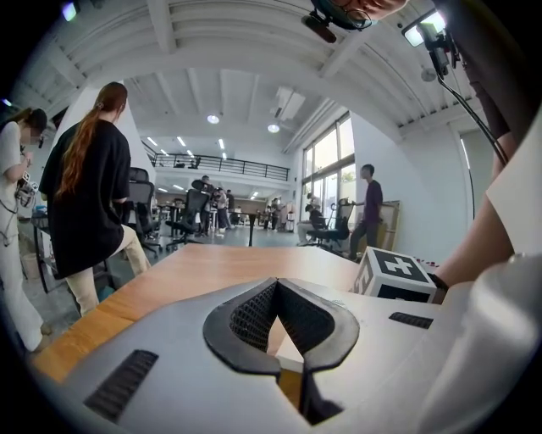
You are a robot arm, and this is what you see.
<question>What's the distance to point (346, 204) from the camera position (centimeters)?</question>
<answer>Looks like 230.1 cm.</answer>
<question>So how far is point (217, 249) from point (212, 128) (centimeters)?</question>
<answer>705.2 cm or so.</answer>
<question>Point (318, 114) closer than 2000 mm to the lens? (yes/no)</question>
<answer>No.</answer>
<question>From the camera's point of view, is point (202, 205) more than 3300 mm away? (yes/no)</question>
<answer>No.</answer>
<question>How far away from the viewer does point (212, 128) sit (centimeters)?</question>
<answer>531.1 cm, roughly.</answer>
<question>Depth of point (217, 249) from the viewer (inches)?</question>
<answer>Point (217, 249) sits about 28.8 in away.</answer>
